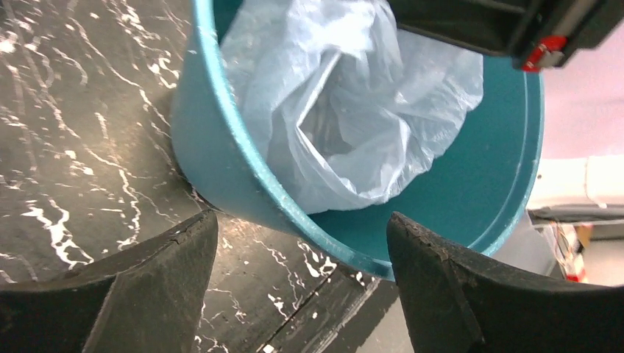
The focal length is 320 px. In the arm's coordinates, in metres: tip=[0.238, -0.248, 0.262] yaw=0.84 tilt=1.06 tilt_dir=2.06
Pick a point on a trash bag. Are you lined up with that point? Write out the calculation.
Trash bag: at (356, 92)
Going straight down, the gripper lands at: (189, 211)
Gap right in the picture ≈ 0.038 m
Gap up in the picture ≈ 0.068 m
Picture right, in the arm's axes = (cos(yaw), sin(yaw)) = (cos(0.84), sin(0.84)) = (0.667, 0.745)
Picture up, in the arm's axes = (-sin(yaw), cos(yaw)) = (-0.745, 0.667)
Move = gap right * picture right + gap up * picture up = 0.038 * (0.667, 0.745) + 0.068 * (-0.745, 0.667) = (-0.025, 0.074) m
Target = tip + move = (0.238, -0.248) + (-0.025, 0.074) = (0.213, -0.174) m
Distance to move = sqrt((-0.025)^2 + 0.074^2) = 0.078 m
Lined up (within 0.02 m)? 0.078 >= 0.02, so no
